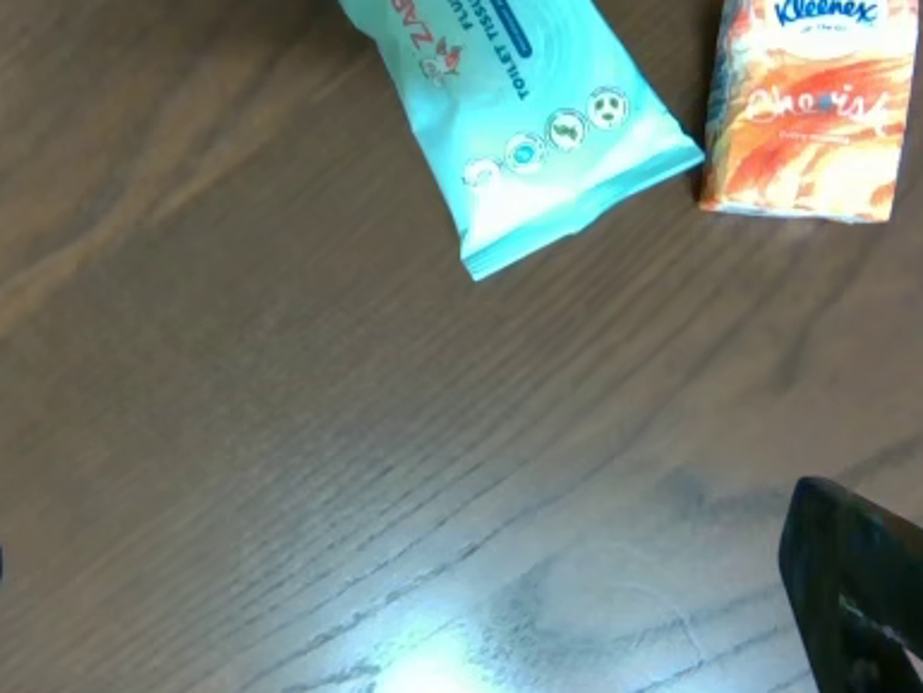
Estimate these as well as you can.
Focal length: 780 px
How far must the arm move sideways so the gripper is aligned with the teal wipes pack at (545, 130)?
right by 5.3 centimetres

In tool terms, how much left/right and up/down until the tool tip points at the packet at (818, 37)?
right by 13.6 centimetres / up by 3.7 centimetres

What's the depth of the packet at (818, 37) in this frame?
23.9 centimetres

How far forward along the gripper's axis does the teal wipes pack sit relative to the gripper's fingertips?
17.6 centimetres

